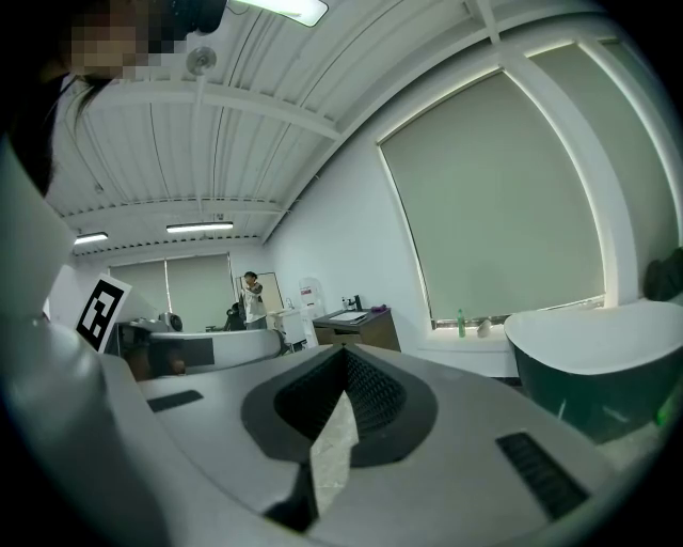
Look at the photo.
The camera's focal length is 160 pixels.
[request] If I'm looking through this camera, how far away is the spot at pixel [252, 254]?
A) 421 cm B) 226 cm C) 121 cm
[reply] A) 421 cm
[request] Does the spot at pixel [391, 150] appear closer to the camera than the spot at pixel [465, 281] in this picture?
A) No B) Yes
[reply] A) No
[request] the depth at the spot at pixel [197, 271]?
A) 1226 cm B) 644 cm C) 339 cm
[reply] C) 339 cm
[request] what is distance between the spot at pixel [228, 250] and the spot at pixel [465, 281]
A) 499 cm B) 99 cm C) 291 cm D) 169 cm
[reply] A) 499 cm
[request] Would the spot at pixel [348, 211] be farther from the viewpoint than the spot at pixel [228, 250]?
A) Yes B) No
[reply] B) No
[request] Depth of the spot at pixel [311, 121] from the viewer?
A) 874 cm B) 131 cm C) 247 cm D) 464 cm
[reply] B) 131 cm
